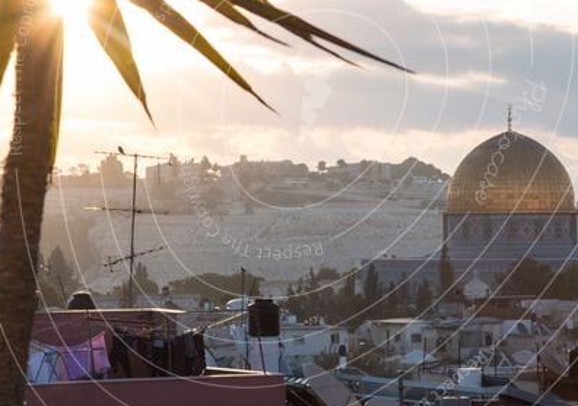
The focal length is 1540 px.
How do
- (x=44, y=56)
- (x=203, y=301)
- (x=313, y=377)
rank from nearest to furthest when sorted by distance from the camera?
(x=44, y=56) → (x=313, y=377) → (x=203, y=301)

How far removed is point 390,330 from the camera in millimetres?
68266

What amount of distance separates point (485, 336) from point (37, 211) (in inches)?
2725

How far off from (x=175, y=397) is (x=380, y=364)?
55377 mm

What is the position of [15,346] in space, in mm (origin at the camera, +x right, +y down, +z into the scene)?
(-1588, 833, 8995)

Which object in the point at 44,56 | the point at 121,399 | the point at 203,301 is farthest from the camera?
the point at 203,301

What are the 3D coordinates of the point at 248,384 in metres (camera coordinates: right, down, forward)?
(-0.53, 2.40, 20.49)

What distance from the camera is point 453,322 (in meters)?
77.4

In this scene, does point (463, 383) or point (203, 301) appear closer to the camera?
point (463, 383)

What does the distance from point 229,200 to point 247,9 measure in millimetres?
55714

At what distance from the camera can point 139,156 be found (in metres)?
22.7

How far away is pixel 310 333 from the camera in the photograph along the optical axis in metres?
57.5

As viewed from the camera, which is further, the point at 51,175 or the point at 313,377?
the point at 313,377

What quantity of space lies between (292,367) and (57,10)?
115 ft

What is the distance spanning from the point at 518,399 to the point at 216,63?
1882cm

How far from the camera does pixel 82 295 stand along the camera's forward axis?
26987 mm

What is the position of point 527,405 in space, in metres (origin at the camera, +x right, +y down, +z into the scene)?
(3.99, 3.38, 25.84)

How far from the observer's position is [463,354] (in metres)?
76.8

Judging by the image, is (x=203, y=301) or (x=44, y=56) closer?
(x=44, y=56)

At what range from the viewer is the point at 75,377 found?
1974 cm

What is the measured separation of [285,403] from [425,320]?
5833 cm

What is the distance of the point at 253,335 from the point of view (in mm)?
24705

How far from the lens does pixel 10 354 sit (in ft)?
29.4
